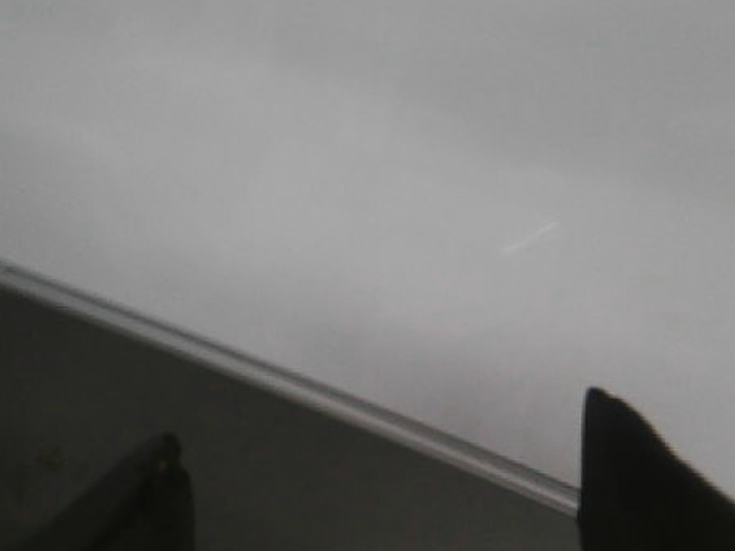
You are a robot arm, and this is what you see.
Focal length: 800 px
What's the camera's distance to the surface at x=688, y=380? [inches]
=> It's 12.8 in away.
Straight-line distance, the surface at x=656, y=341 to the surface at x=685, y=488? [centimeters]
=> About 24.3 cm apart.
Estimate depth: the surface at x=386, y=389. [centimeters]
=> Depth: 39.4 cm.
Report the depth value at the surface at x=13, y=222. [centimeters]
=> 43.2 cm from the camera.
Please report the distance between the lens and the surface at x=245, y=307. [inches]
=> About 15.8 in from the camera.
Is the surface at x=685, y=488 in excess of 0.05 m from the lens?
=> yes
